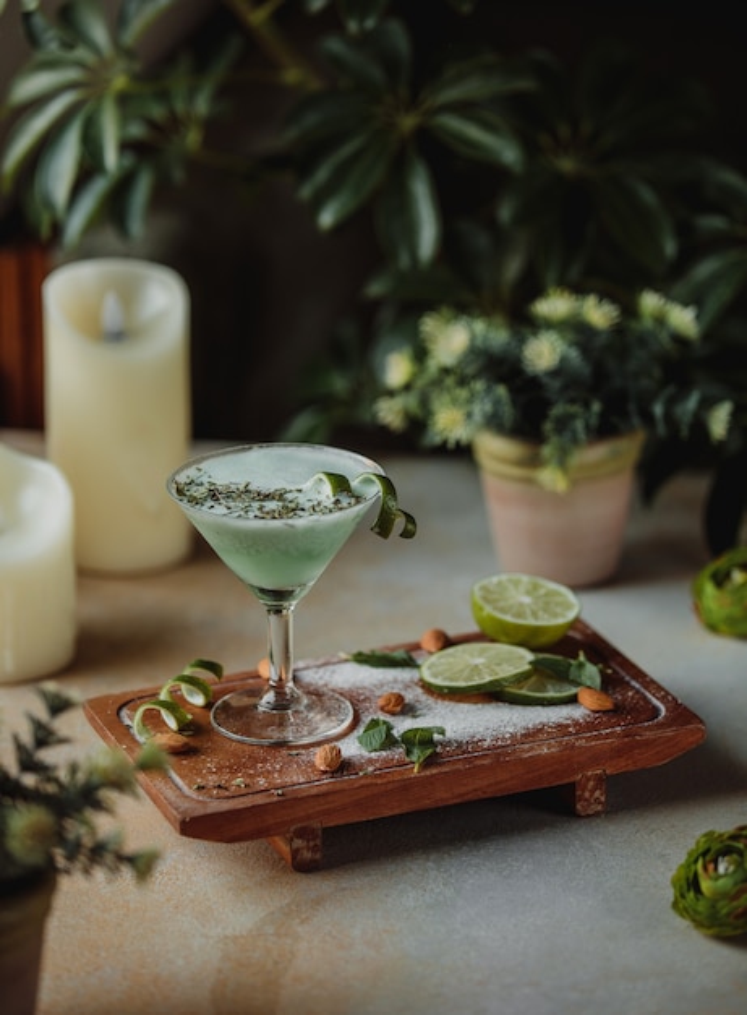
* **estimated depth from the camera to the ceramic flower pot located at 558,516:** 4 feet
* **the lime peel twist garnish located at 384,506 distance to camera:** 4 feet
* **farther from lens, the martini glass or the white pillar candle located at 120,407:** the white pillar candle
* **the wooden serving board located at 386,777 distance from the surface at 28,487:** 1 foot
